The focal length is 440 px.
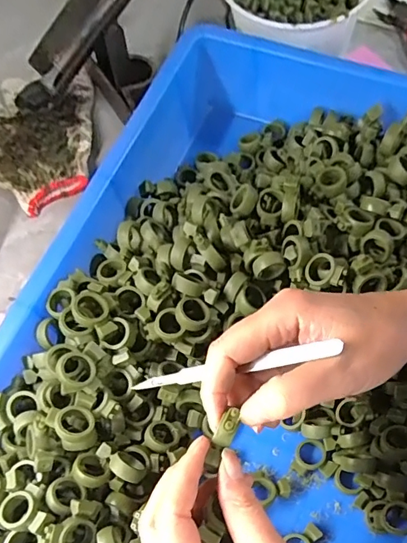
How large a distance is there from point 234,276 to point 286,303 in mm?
142

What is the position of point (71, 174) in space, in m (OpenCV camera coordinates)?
(-0.135, -0.084, 0.568)

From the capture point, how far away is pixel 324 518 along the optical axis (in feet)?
1.021

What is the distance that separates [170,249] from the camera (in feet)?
1.307

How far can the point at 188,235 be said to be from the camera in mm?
396

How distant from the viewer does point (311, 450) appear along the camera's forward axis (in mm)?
344

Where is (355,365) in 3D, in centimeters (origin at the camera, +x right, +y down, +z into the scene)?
(7.9, 4.9, 21.8)

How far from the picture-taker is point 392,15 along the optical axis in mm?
672

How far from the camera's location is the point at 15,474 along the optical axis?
30.6 cm

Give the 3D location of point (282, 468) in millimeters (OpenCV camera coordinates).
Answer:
(67, 166, 338)

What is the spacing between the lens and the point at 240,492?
0.210 metres

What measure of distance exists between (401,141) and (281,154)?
0.384ft

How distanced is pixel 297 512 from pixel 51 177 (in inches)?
17.37

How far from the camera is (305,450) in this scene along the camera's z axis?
1.130ft

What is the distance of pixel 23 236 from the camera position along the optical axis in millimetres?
535
